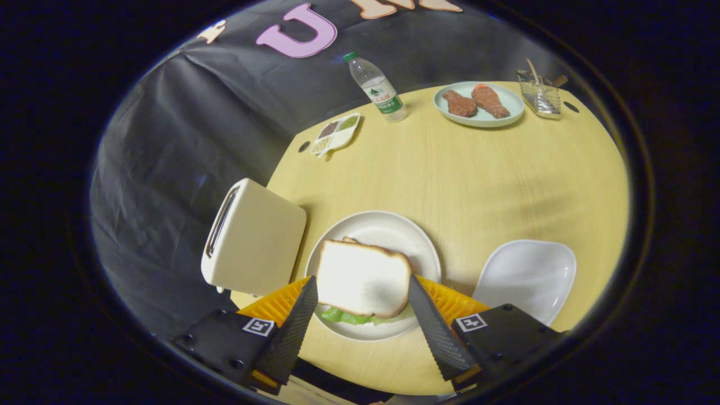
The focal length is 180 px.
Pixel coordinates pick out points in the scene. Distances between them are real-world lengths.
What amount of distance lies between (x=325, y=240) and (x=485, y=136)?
346mm

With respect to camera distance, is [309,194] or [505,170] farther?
[309,194]

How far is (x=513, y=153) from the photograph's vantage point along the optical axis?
21.5 cm

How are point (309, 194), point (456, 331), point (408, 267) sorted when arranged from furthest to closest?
point (309, 194) → point (408, 267) → point (456, 331)

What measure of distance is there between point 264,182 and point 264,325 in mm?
871

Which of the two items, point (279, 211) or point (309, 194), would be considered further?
point (309, 194)

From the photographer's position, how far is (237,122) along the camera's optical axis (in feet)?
2.03

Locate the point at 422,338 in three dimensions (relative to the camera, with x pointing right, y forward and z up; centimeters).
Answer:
(6.6, 15.3, -16.9)

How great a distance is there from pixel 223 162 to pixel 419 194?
2.703 ft

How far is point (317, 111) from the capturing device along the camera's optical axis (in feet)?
2.17

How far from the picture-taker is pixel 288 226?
0.33 m

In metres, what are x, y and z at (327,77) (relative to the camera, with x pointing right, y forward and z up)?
(-0.137, 0.496, 0.558)

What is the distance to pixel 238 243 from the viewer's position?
0.782 ft

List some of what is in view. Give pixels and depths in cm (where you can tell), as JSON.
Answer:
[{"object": "cream toaster", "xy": [256, 239], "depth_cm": 26.8}, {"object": "round white plate", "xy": [388, 228], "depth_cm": 25.5}, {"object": "water bottle", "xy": [377, 88]}, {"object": "leafy greens", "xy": [347, 317], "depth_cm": 20.0}, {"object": "yellow table", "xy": [477, 179], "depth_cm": 23.2}]

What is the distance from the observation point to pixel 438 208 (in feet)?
0.80

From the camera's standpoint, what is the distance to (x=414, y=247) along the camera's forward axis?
0.744 ft

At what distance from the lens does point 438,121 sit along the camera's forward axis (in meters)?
0.34

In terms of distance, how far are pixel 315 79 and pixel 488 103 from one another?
59.7cm
